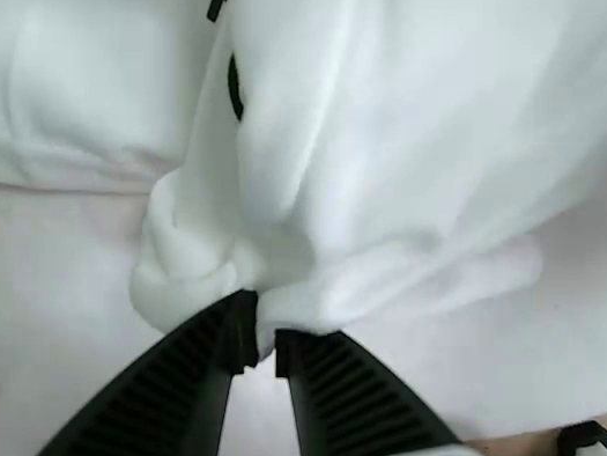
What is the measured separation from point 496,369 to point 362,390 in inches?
4.81

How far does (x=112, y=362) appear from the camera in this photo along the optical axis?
7.58 inches

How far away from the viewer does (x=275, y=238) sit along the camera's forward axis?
13.6 centimetres

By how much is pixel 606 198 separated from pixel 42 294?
7.56 inches

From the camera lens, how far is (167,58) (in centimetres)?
14.9

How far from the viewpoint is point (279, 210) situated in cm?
13.1

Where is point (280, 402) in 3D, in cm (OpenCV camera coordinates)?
(-0.9, 6.8, 20.3)

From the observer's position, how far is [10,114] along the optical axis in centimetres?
15.4

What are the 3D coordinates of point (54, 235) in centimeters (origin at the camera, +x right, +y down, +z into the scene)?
(-8.2, 0.2, 17.1)

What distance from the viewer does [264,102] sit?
12.3cm

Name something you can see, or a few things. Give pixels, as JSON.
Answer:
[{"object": "white shirt", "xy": [383, 132]}]

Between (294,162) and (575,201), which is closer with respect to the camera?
(294,162)

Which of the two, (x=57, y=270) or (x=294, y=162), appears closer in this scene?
(x=294, y=162)

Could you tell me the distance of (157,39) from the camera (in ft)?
0.483

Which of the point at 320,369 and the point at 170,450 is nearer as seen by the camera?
the point at 170,450

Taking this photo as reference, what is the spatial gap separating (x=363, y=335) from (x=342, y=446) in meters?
0.108

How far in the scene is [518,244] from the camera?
0.578 feet

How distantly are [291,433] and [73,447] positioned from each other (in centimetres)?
14.2
